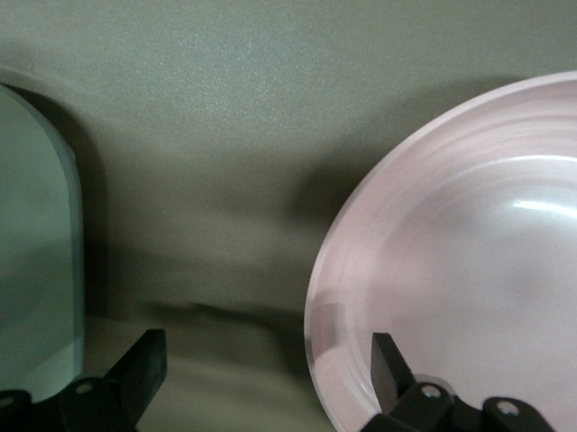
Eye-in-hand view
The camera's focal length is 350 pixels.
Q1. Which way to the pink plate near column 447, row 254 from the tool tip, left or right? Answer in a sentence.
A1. In this image, the pink plate near column 447, row 254 sits on the gripper's right.

